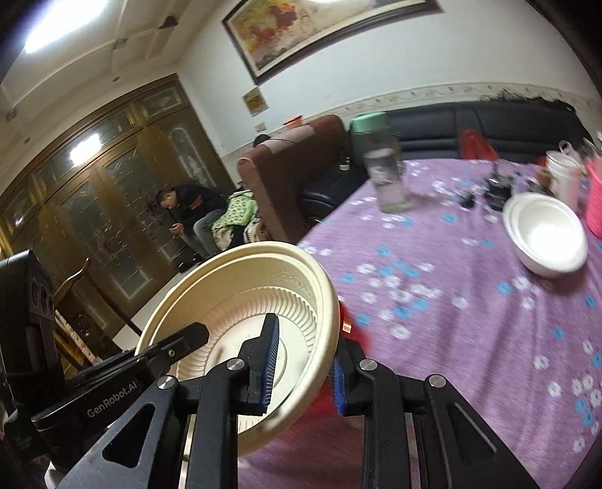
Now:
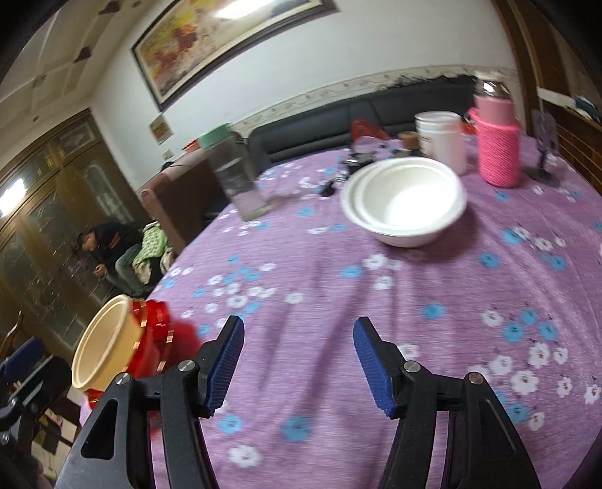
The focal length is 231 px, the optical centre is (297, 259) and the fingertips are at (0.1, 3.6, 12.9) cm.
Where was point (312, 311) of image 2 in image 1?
[476, 317]
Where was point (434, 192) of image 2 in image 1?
[562, 233]
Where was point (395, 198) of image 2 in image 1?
[534, 229]
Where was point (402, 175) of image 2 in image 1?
[542, 211]
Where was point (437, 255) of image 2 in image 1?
[560, 289]
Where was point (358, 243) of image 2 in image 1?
[506, 263]
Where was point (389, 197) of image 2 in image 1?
[531, 228]
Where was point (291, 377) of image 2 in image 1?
[464, 375]
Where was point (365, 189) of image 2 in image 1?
[519, 217]
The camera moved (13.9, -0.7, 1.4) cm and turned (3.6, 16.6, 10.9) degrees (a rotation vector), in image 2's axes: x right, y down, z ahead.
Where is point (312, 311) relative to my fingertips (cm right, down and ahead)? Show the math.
Match in image 1: (476, 317)
Lens distortion: too large to triangulate
Depth by eye ≈ 23.9 cm
Right of the camera = (x − centre x) × depth / focal length = (312 − 297) × 23.9 / 231 = 1.6 cm
Down from the camera = (y − centre y) × depth / focal length = (311 − 259) × 23.9 / 231 = 5.4 cm
From the fingertips = (right, down, depth) − fingertips = (1.6, 5.4, 23.9) − (0.1, 3.6, 12.9) = (1.5, 1.8, 11.0) cm
Between the fingers? no
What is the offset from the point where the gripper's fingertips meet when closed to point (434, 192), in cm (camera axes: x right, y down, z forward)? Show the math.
Match in image 1: (562, 233)
Lens distortion: too large to triangulate
Depth by eye ≈ 25.3 cm
Right of the camera ≈ 17.7 cm
Down from the camera ≈ -8.8 cm
From the fingertips = (right, down, depth) − fingertips = (17.7, -8.8, 25.3) − (0.1, 3.6, 12.9) = (17.6, -12.4, 12.4) cm
Between the fingers? no
